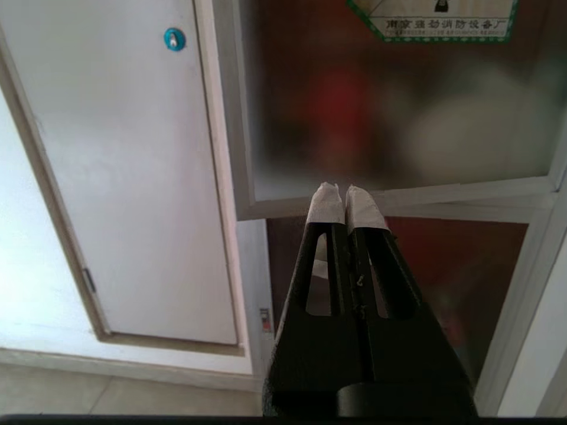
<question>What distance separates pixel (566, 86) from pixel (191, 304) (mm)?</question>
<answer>1198 mm</answer>
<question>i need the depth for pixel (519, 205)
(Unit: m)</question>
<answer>0.695 m</answer>
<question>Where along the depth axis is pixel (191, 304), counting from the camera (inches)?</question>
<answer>52.5 in</answer>
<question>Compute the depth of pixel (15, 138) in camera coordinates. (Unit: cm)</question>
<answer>110.5 cm</answer>
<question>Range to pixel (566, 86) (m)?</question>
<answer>0.573 m</answer>
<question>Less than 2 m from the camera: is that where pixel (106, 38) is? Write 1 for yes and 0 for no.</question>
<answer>1</answer>
